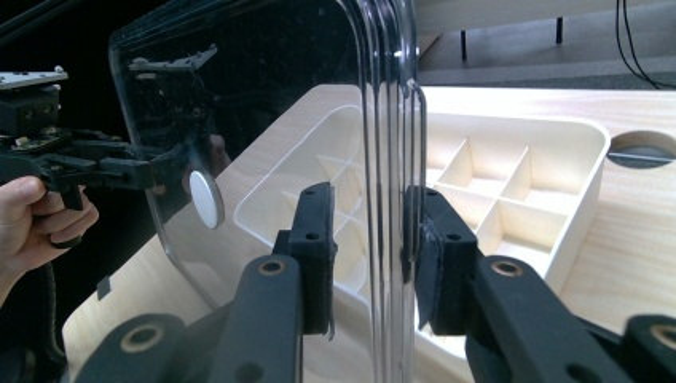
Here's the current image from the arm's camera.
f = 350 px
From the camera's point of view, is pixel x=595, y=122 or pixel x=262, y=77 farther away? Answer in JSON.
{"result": "pixel x=595, y=122"}
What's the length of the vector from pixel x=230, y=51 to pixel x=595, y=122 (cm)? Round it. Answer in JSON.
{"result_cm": 35}
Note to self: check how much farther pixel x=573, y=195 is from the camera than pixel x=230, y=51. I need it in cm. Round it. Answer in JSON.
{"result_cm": 11}
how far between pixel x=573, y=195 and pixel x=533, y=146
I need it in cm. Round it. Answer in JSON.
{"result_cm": 6}
